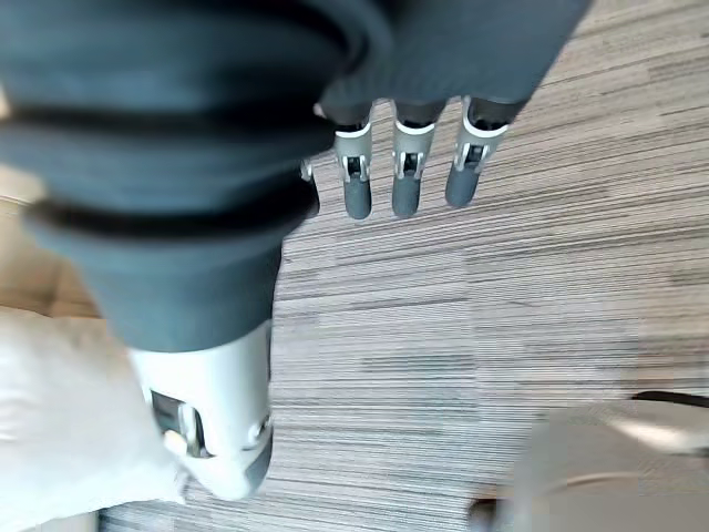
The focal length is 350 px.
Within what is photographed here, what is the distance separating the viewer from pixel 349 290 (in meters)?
0.714

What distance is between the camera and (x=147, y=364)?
8.4 centimetres

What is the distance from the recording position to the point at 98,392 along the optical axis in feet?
2.095

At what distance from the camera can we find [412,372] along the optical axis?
63.2cm

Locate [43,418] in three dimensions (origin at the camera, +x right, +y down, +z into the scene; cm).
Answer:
(-48.9, 22.3, 57.7)

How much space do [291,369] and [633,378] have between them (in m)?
0.571

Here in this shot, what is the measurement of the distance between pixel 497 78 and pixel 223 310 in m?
0.080

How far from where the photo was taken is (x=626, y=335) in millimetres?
529

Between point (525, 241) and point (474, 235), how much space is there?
0.084 meters

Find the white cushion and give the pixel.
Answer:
[67,421]

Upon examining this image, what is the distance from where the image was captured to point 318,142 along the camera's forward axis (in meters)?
0.064

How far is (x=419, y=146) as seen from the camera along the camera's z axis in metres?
0.148

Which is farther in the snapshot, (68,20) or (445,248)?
(445,248)

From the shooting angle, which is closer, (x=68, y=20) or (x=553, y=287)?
(x=68, y=20)

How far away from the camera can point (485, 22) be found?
62 mm

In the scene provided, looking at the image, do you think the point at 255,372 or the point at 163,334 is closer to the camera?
the point at 163,334

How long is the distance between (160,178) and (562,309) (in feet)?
2.128

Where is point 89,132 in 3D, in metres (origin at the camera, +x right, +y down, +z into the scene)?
(-0.033, -0.020, 0.046)
